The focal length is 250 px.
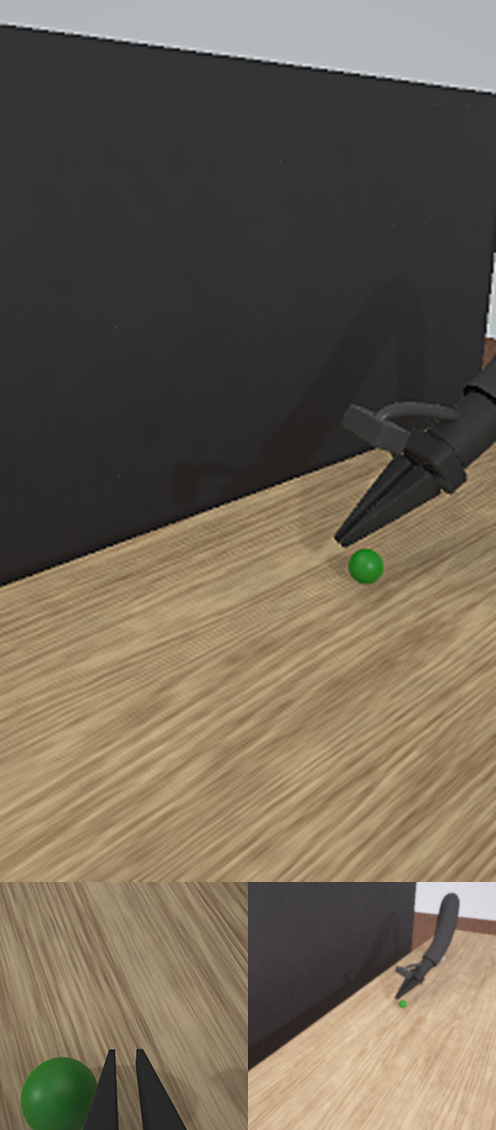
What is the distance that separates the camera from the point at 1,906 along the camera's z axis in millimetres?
166

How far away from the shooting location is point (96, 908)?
0.17 metres

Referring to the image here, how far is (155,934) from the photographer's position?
0.17 m

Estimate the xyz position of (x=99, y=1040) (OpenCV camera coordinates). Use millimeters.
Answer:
(-14, 20, 140)

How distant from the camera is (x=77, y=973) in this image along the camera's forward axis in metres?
0.15

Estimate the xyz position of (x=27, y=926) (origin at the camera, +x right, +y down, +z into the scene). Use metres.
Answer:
(-0.064, -0.053, 0.163)

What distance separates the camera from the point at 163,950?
0.17 meters

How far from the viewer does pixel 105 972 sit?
15.6 centimetres

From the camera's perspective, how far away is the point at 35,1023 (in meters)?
0.14

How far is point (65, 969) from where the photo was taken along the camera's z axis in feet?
0.51

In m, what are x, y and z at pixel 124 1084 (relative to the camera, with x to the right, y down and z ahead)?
(0.000, 0.042, 0.133)

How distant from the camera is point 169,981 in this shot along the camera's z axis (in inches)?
6.24
